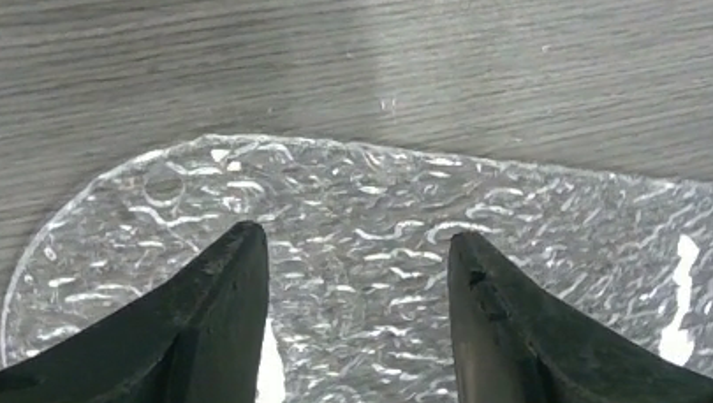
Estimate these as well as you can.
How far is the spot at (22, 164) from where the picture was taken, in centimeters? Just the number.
17.8
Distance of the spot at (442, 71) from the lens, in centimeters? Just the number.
19.4
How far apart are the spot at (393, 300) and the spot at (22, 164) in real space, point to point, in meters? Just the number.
0.108
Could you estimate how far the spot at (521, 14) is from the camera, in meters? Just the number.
0.192
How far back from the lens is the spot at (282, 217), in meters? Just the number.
0.203
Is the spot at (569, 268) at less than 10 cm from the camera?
no
